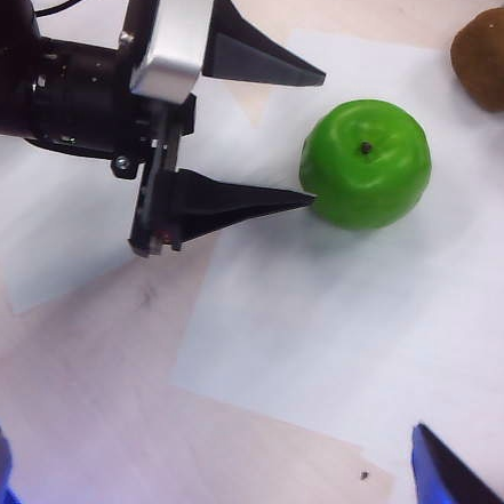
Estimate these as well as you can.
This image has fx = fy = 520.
Say someone nudges the kiwi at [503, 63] straight toward the middle of the picture. Would it slide right or left? -> left
Suppose the image is mirrored across its vertical midline. Is the kiwi then left or right of centre? -> left
